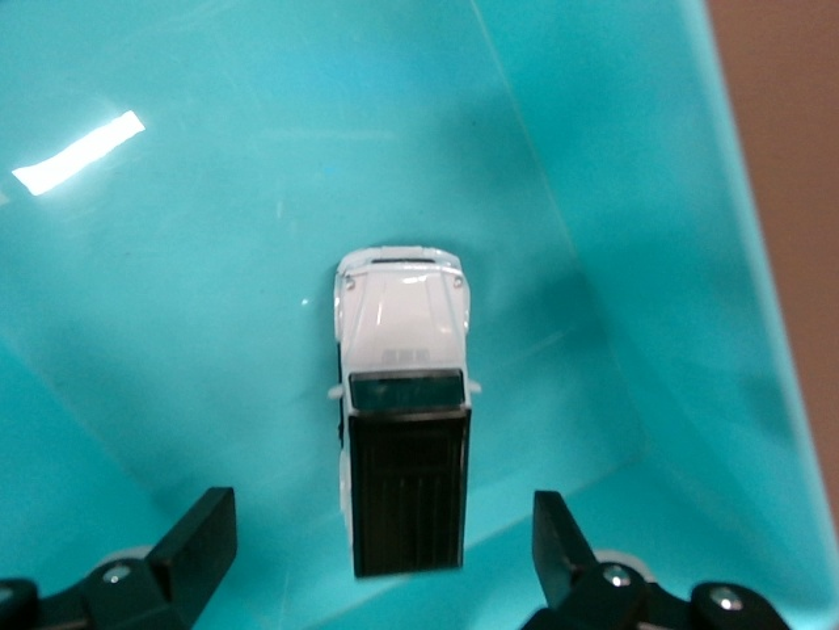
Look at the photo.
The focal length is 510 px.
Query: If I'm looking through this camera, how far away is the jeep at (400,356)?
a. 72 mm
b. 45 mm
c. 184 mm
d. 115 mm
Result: c.
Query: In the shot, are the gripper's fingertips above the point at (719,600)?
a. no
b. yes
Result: b.
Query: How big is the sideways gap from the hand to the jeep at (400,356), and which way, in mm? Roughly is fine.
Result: right by 3 mm
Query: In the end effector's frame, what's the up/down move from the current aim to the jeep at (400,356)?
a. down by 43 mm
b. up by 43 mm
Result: b.
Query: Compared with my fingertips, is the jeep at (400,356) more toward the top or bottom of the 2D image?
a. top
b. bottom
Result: a.
